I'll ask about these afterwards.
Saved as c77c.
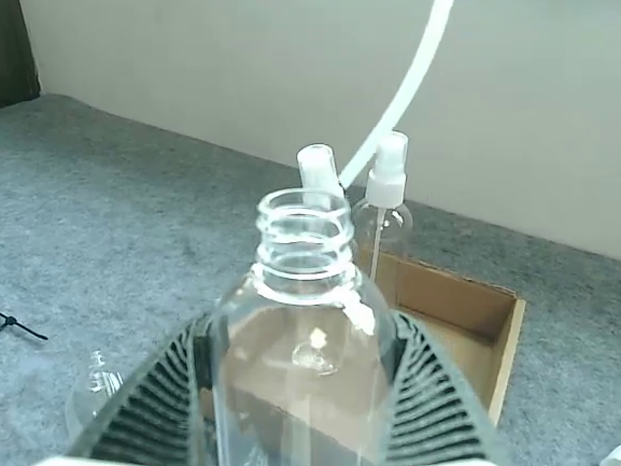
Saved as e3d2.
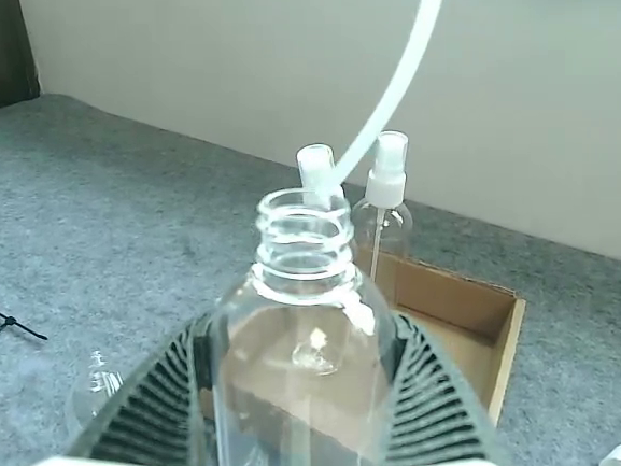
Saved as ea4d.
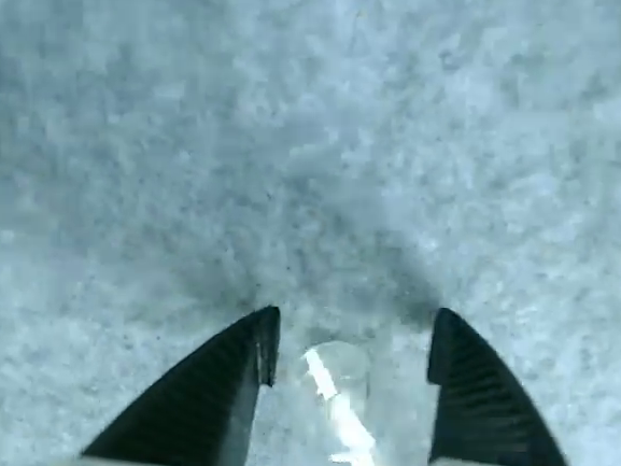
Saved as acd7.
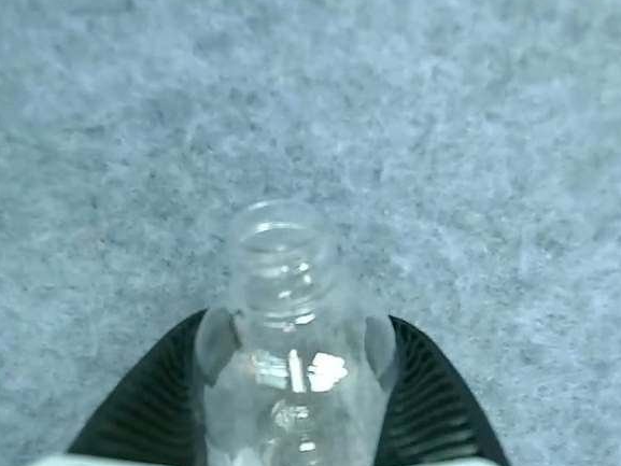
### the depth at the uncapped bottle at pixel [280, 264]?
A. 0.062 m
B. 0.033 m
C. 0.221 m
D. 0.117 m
D

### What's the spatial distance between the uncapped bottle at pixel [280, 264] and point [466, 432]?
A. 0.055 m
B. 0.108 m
A

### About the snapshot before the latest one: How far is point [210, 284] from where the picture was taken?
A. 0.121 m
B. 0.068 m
A

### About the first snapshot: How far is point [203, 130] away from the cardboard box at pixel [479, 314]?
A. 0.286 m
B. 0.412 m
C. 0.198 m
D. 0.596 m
B

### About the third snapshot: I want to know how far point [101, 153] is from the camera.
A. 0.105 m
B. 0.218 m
A

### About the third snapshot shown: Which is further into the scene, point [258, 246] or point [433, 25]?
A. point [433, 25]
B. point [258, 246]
B

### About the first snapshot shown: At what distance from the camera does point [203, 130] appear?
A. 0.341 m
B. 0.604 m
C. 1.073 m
B

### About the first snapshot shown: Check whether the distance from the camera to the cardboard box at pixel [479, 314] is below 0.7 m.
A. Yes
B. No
A

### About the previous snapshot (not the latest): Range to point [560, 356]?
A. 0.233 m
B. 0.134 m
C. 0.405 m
B

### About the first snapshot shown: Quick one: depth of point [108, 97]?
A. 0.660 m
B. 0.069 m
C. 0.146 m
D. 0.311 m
A

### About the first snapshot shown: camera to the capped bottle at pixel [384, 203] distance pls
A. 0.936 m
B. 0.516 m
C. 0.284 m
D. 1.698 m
C

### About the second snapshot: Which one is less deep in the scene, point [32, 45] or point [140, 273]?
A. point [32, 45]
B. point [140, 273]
B

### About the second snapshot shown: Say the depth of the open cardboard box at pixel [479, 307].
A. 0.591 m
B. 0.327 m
B

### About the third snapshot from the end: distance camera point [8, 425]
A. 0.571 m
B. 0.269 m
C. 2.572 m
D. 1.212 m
B

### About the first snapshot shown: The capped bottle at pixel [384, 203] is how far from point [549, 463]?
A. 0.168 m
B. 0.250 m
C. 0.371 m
A

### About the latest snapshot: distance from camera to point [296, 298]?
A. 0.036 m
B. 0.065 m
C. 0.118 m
C

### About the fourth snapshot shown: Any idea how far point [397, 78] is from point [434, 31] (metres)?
0.012 m

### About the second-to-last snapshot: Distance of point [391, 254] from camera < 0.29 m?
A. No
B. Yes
B

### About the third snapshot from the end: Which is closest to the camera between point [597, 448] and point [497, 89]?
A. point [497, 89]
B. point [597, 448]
B

